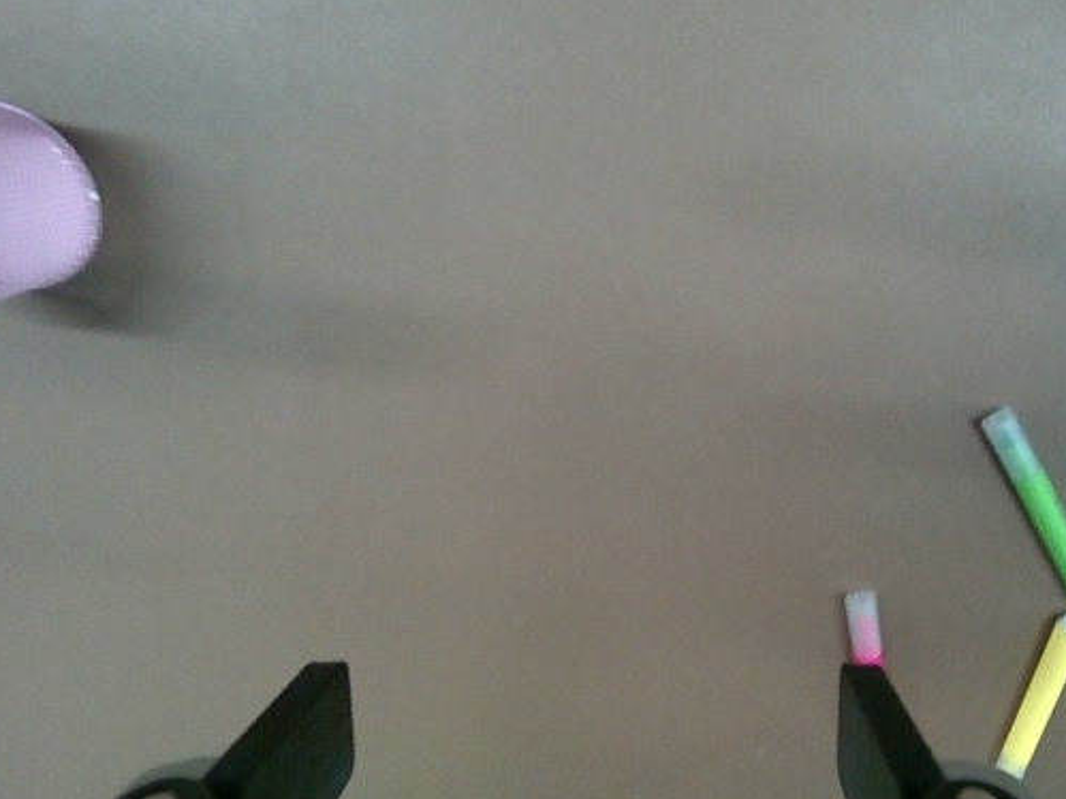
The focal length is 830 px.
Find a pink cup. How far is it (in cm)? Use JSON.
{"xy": [11, 204], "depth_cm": 31.9}
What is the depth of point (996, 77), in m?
0.347
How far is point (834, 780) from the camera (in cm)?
48.7
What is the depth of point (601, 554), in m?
0.432
